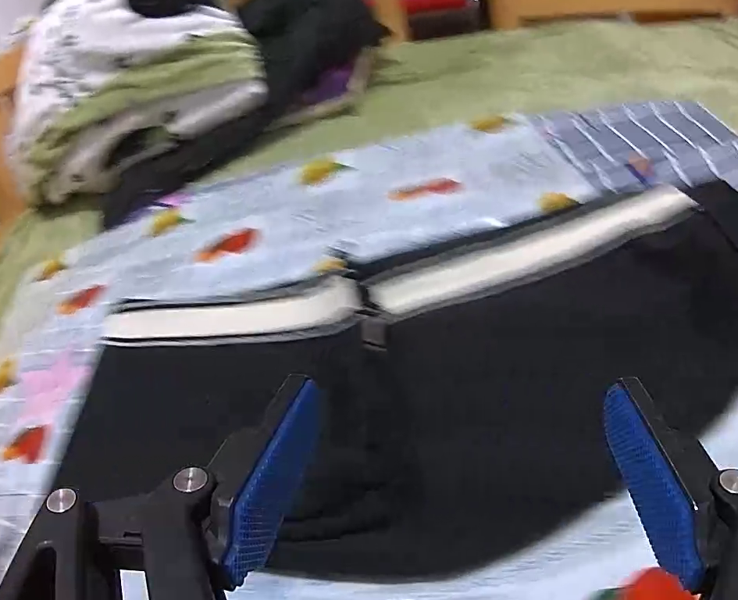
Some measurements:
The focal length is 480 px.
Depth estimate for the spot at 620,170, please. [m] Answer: It's 0.483 meters away.
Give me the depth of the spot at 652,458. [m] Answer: Roughly 0.076 meters.
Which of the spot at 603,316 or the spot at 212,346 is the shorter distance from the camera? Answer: I'd say the spot at 603,316.
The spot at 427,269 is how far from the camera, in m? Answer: That's 0.420 meters.
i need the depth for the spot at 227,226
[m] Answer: 0.609 meters.
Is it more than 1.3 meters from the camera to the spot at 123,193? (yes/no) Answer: no
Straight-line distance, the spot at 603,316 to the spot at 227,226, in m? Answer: Close to 0.471 meters.
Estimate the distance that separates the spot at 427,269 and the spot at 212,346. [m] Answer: Best guess: 0.200 meters.
